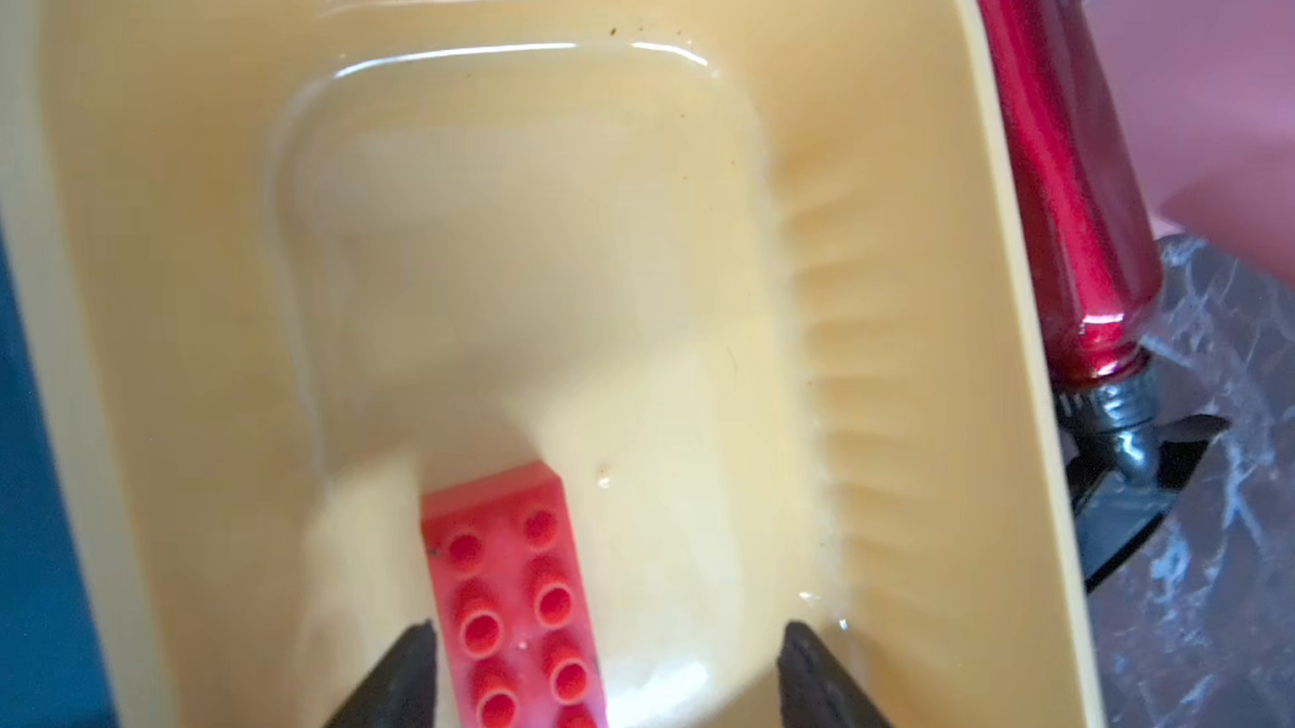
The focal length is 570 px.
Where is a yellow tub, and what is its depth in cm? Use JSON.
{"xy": [494, 147], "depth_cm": 14.3}
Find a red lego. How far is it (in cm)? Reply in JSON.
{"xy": [505, 577], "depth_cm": 12.3}
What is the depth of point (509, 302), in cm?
14.5
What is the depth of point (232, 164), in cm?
11.7
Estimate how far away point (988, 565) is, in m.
0.132
